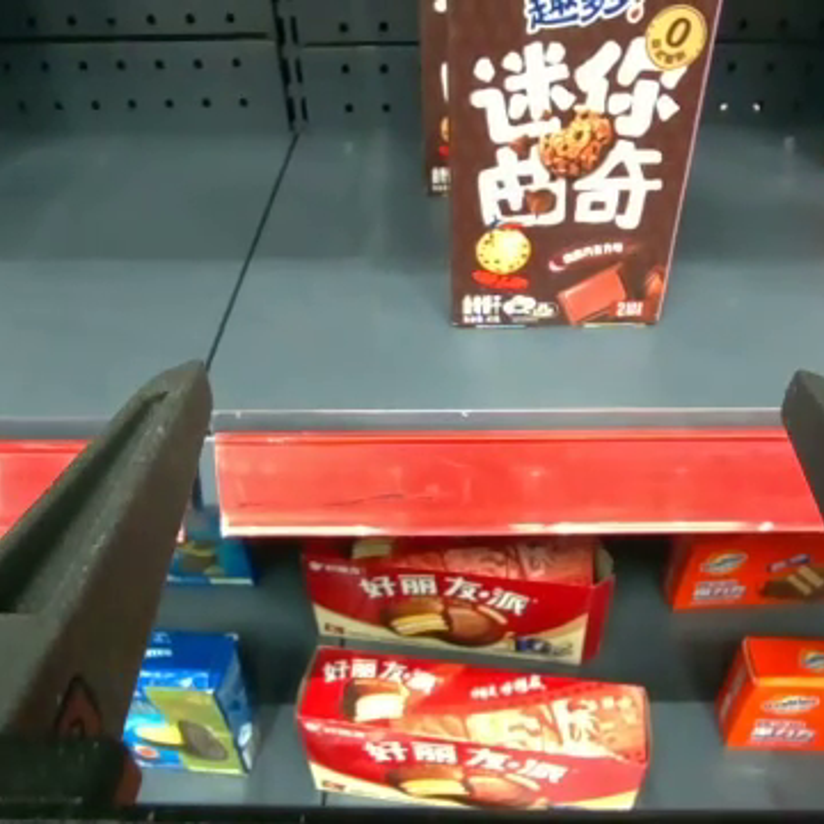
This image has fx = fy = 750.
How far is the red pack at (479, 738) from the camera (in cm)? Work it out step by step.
Actual span ≈ 23.5 cm
Opposite edges: (299, 716), (646, 759)
Span in the image = √((646 − 299)² + (759 − 716)²) = 350 px
Distance from the camera = focal length × actual span ÷ span in the image = 750 × 23.5 ÷ 350 = 50.4 cm
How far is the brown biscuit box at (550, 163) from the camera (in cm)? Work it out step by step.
Actual span ≈ 8.8 cm
Opposite edges: (452, 163), (687, 163)
Span in the image = 687 − 452 = 235 px
Distance from the camera = focal length × actual span ÷ span in the image = 750 × 8.8 ÷ 235 = 28.1 cm
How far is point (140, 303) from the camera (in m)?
0.348
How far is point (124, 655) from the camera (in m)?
0.087
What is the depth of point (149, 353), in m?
0.319
